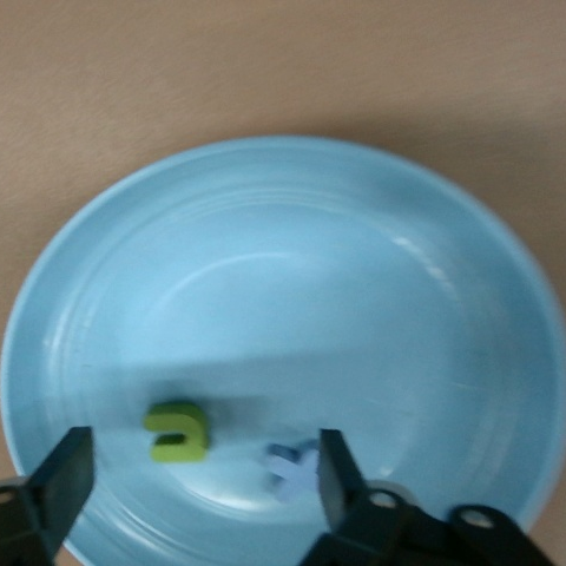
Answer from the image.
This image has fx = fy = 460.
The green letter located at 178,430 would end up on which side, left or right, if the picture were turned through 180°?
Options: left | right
right
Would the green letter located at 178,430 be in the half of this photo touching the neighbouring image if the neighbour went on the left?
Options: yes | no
yes
